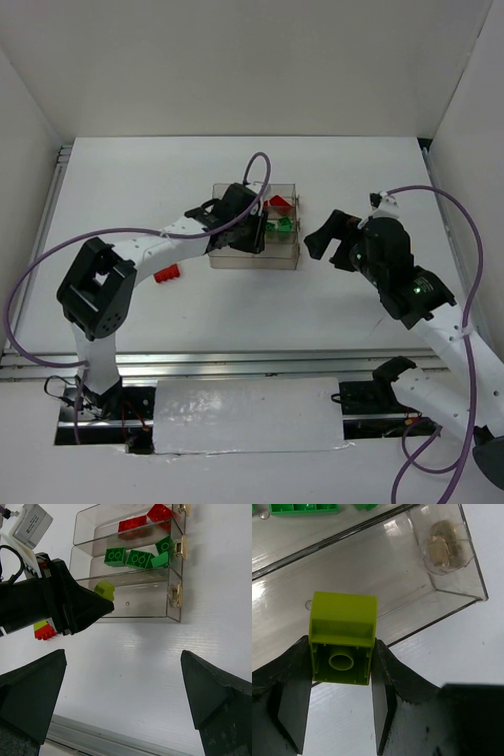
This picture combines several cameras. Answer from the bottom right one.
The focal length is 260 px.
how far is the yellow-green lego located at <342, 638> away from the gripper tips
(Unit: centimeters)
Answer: 2.3
